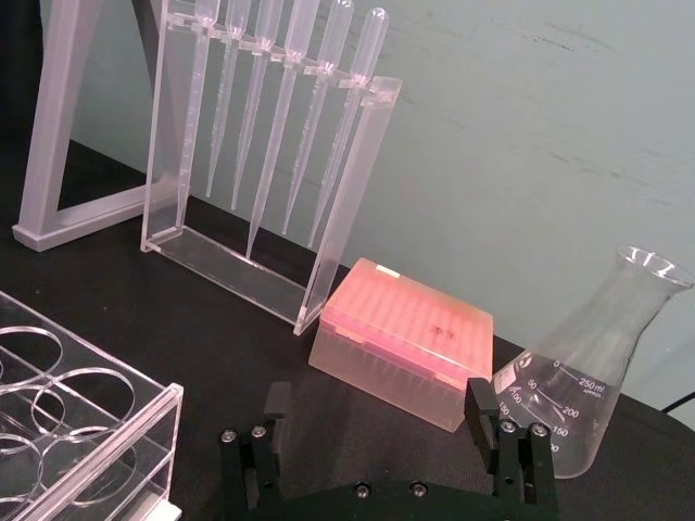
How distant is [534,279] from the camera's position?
26.82 inches

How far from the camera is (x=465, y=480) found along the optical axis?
263mm

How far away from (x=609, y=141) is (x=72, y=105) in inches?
24.25

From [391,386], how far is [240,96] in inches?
23.21

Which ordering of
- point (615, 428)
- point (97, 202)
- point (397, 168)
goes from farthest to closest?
point (397, 168) > point (97, 202) > point (615, 428)

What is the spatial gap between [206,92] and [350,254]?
0.372 meters

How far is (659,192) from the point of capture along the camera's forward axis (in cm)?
57.8

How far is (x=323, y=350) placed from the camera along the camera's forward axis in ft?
0.964

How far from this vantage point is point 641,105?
54.7cm

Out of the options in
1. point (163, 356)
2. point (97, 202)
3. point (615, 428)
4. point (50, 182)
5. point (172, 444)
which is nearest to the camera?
point (172, 444)

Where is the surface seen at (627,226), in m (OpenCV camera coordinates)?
(0.402, -0.050, 0.608)

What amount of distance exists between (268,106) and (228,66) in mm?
436

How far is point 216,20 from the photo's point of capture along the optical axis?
0.912ft

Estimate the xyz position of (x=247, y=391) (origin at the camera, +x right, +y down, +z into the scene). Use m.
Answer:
(-0.063, 0.082, 0.269)

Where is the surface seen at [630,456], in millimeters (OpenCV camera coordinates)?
(215, 148, 321)

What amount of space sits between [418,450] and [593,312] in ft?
0.453

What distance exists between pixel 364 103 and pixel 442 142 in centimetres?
42.4

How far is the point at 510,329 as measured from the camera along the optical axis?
727mm

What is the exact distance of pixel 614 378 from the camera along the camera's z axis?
0.258m

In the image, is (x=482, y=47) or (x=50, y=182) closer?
(x=50, y=182)

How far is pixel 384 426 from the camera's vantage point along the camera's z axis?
0.914 feet

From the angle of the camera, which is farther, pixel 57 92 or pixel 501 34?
pixel 501 34

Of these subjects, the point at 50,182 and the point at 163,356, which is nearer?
the point at 163,356
